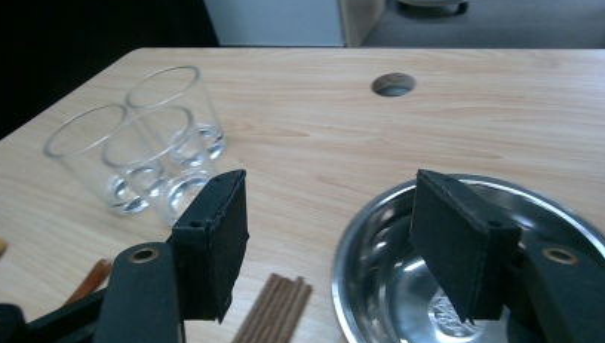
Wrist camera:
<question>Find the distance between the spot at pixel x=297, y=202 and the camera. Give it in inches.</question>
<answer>11.0 inches.</answer>
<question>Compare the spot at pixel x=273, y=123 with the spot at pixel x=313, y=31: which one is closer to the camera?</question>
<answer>The spot at pixel x=273, y=123.</answer>
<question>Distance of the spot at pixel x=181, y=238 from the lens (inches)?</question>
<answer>2.7 inches.</answer>
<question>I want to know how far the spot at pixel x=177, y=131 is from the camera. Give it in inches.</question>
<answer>11.8 inches.</answer>
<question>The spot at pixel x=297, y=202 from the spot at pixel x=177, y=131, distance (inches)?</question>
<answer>5.1 inches.</answer>
